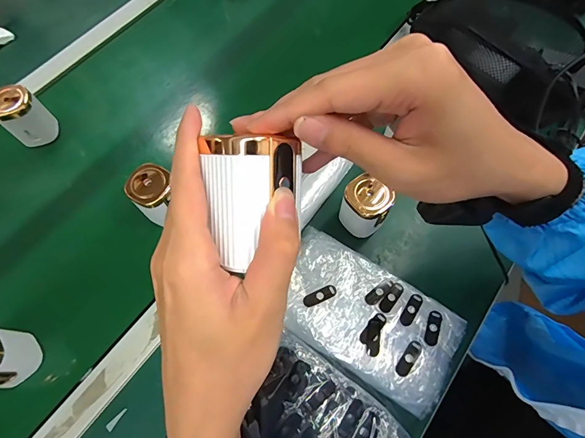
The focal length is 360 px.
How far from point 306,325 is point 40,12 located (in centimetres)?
80.1

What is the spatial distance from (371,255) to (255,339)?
325mm

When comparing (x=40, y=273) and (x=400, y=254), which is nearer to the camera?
(x=400, y=254)

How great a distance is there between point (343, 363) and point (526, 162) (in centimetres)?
28.5

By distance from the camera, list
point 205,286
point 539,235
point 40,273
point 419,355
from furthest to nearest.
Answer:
point 40,273 → point 419,355 → point 539,235 → point 205,286

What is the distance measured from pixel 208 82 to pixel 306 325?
68.6 cm

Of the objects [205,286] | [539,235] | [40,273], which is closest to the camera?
[205,286]

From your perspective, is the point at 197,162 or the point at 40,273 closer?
the point at 197,162

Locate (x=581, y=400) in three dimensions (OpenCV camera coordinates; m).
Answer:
(0.248, 0.156, 0.306)

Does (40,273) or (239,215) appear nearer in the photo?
(239,215)

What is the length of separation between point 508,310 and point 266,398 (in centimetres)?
47.6

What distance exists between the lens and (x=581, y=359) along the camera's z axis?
0.930 ft

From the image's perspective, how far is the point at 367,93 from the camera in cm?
16.8

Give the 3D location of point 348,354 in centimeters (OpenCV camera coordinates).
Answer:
(6.2, 15.1, 39.7)

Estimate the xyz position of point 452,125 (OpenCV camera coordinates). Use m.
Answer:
(0.077, -0.045, 0.172)

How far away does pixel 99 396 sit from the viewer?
409mm

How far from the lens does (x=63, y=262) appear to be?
648 mm

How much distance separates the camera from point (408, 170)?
188 mm

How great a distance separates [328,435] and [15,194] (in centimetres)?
62.5

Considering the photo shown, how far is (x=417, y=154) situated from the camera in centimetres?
18.6

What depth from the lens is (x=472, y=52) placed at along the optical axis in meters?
0.555

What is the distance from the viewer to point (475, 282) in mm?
448

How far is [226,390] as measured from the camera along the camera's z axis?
0.594 ft
